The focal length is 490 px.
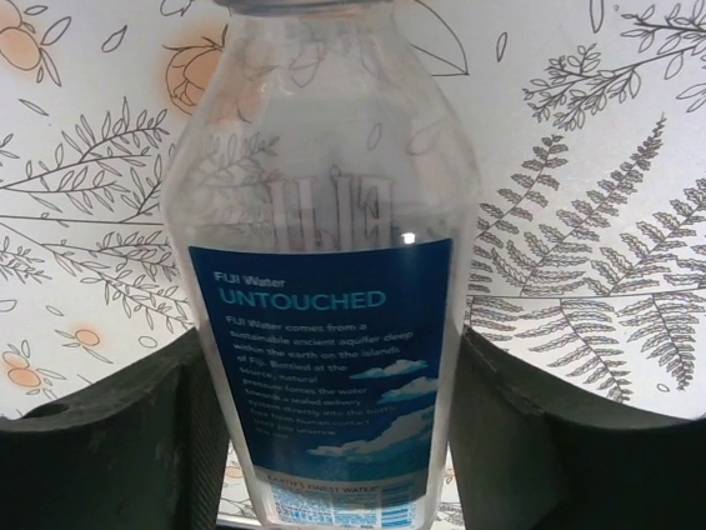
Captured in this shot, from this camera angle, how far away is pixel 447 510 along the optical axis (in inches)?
8.64

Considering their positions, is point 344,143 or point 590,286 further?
point 590,286

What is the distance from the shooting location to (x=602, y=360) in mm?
158

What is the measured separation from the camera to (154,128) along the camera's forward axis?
121 millimetres

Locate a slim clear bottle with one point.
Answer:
(325, 269)

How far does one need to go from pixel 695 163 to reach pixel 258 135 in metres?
0.106

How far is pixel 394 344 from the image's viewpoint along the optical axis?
83mm

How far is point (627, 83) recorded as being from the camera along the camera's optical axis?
0.108m

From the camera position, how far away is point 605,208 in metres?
0.127

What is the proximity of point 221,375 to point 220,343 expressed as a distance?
0.010m

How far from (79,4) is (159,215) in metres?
0.055

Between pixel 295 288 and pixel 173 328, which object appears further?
pixel 173 328

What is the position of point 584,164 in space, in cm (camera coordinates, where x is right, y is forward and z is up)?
(5.6, 12.0, 2.4)

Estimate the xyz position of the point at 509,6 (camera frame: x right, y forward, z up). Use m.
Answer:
(0.032, 0.101, 0.053)

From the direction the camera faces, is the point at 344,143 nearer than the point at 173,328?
Yes

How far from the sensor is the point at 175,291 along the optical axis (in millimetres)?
154

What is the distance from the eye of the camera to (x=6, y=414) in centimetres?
20.2

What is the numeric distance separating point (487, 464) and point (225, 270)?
0.059 metres
